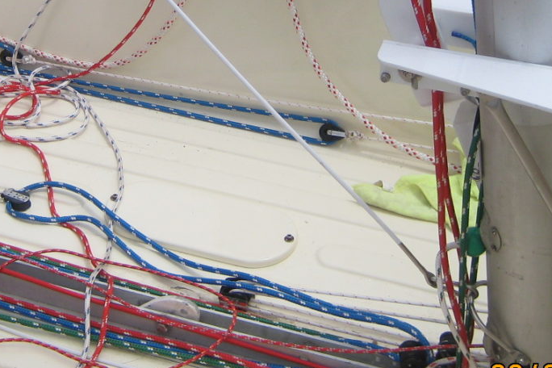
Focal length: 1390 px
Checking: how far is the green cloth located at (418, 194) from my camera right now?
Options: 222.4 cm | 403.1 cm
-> 222.4 cm
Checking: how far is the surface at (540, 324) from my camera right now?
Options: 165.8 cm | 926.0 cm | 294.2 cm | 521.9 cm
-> 165.8 cm
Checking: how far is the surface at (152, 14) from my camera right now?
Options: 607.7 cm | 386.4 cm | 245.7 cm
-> 245.7 cm
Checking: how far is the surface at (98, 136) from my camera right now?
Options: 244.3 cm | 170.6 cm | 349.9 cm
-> 244.3 cm
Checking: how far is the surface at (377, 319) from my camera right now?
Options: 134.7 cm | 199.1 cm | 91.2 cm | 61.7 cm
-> 199.1 cm
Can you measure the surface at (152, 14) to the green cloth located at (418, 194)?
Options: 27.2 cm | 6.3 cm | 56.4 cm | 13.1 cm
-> 56.4 cm
